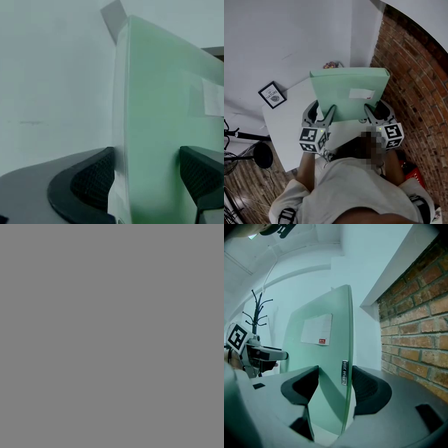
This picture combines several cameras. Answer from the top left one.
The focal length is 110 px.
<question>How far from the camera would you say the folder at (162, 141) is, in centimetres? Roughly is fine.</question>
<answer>Roughly 9 centimetres</answer>
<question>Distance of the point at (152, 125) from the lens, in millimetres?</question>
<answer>Roughly 88 millimetres</answer>
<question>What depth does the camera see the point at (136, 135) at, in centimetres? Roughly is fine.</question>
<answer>Roughly 9 centimetres</answer>
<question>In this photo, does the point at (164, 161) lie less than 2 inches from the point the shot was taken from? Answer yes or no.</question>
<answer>No</answer>
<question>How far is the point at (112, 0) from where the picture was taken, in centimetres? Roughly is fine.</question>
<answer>Roughly 38 centimetres</answer>
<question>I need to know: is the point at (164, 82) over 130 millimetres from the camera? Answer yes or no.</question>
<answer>No</answer>
